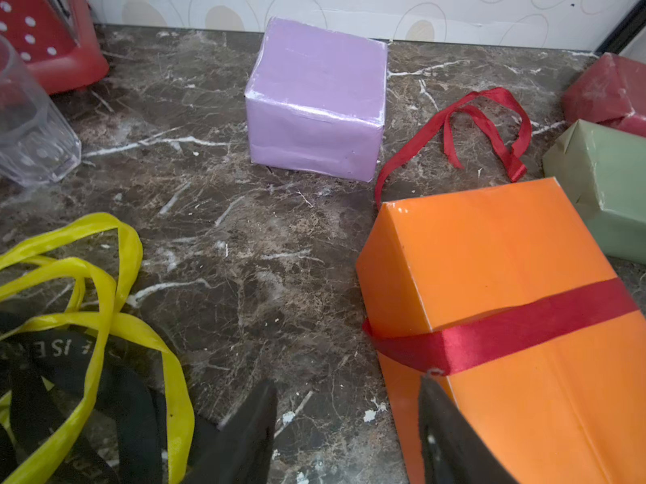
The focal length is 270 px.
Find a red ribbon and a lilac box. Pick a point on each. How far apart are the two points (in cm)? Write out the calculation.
Red ribbon: at (447, 351), depth ≈ 13.5 cm
Lilac box: at (315, 91), depth ≈ 25.4 cm
Difference in the image plane ≈ 20.0 cm
Depth difference = 25.4 − 13.5 = 11.9 cm
Straight-line distance = √(difference in the image plane² + depth difference²) = √(20.0² + 11.9²) = 23.3 cm
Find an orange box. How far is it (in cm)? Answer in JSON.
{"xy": [584, 409], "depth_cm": 13.3}
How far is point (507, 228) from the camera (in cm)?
17.4
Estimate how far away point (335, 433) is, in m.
0.208
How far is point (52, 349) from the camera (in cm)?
18.8
